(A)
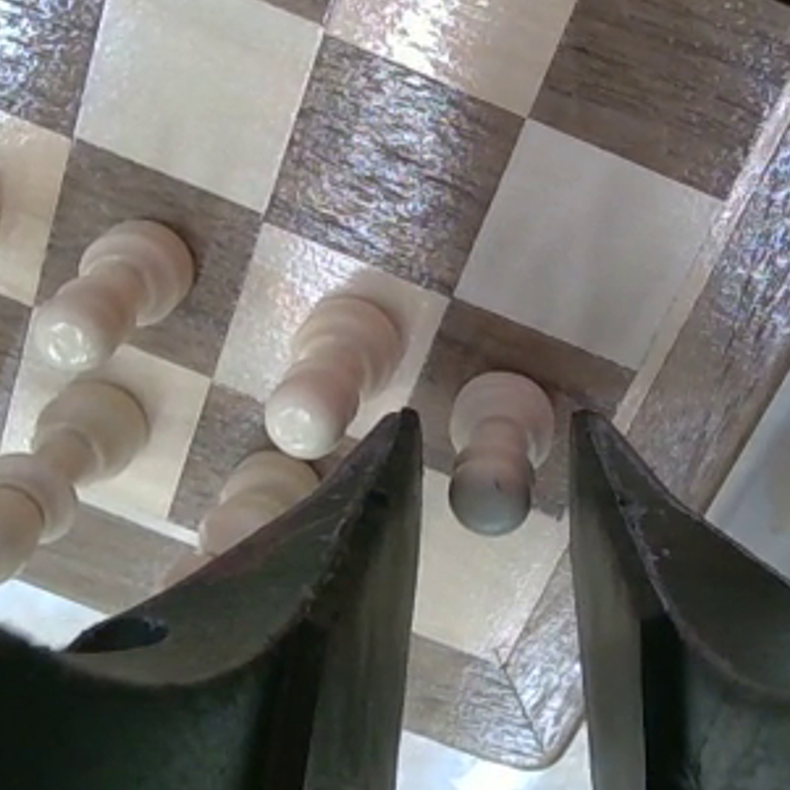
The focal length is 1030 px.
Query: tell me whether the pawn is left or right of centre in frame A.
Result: left
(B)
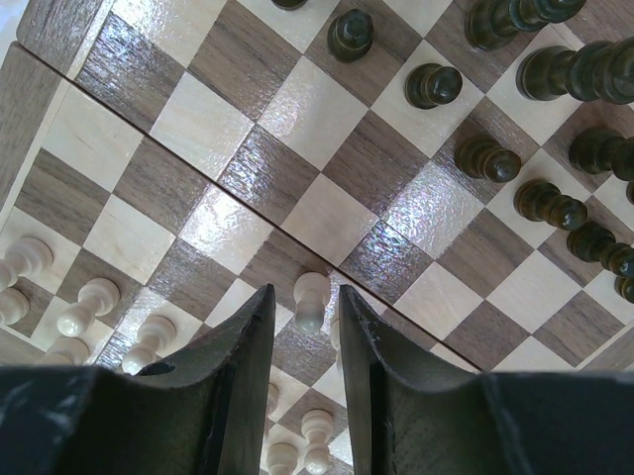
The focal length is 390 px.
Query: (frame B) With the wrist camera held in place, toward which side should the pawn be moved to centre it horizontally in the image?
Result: left
